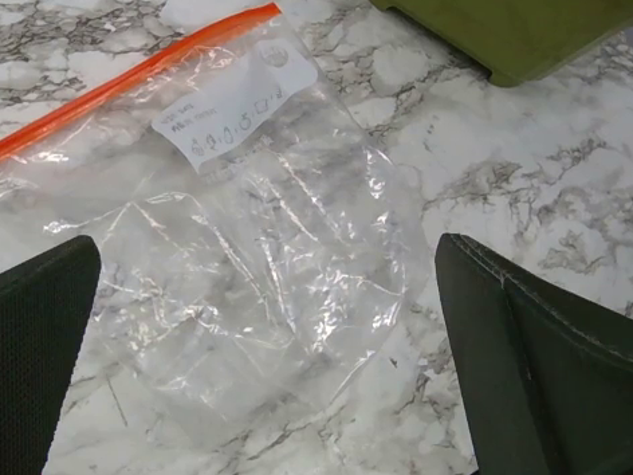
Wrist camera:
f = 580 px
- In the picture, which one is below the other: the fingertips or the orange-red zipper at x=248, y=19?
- the fingertips
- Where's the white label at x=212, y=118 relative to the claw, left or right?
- left
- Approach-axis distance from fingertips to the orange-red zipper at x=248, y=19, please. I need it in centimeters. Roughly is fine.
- 31 cm
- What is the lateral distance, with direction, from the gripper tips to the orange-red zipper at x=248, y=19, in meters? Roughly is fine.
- 0.03 m to the left
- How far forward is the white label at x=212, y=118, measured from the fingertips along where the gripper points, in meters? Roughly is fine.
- 0.23 m
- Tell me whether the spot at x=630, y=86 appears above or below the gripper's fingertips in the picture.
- above
